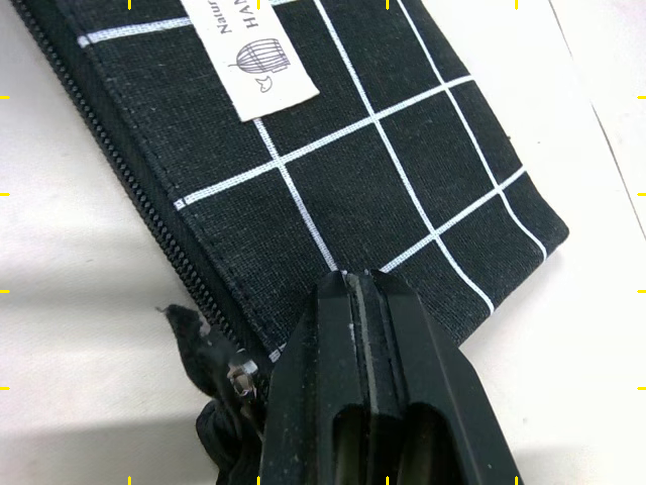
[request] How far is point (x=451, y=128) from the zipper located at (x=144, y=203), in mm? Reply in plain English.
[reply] About 108 millimetres.
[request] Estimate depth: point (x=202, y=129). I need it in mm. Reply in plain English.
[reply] The camera is 98 millimetres from point (x=202, y=129).
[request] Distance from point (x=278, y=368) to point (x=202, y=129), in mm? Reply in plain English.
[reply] It's about 64 millimetres.
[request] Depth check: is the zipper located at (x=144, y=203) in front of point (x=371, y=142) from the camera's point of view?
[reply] yes
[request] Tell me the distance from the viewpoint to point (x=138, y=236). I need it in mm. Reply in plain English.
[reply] Close to 109 millimetres.
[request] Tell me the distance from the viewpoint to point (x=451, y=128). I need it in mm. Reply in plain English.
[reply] I'd estimate 144 millimetres.
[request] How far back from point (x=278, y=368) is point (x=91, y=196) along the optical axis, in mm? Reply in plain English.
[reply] That's about 43 millimetres.
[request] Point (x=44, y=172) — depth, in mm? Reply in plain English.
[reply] About 102 millimetres from the camera.
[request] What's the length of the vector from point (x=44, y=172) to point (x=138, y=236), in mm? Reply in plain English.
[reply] Roughly 28 millimetres.
